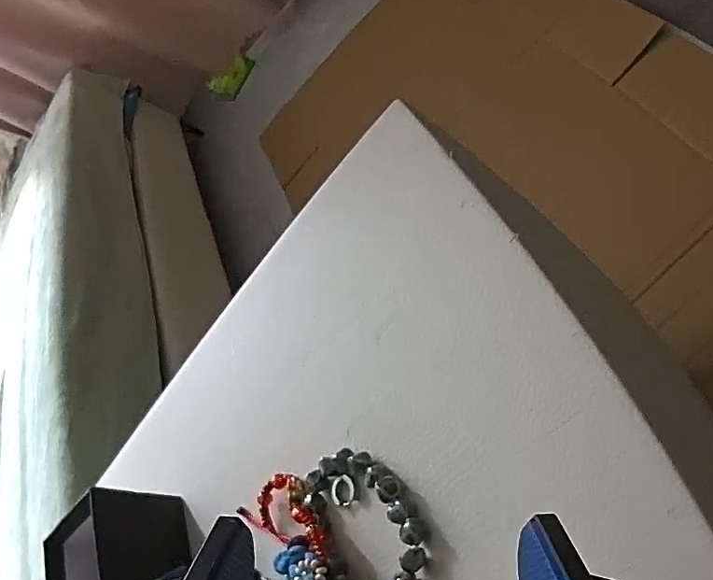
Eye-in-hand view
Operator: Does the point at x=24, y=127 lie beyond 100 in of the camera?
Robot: no
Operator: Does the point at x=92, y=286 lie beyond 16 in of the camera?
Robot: yes
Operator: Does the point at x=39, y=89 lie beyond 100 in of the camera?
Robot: no
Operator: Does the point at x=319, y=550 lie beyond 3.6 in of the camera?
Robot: yes
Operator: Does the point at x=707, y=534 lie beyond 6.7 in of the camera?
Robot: no
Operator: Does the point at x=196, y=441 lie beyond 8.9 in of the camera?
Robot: yes
